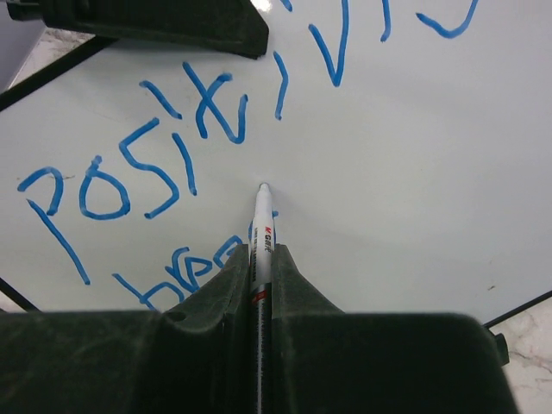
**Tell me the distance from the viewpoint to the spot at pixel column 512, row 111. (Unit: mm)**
Maybe 195 millimetres.

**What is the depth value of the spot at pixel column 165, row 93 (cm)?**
Somewhere near 16.5 centimetres.

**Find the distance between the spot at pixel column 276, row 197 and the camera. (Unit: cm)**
Somewhere near 19.7 centimetres.

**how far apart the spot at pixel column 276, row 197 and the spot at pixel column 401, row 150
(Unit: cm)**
Around 7.7 centimetres.

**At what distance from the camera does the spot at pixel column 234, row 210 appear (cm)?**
I'd estimate 19.7 centimetres.

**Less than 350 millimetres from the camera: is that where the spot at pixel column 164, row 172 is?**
yes

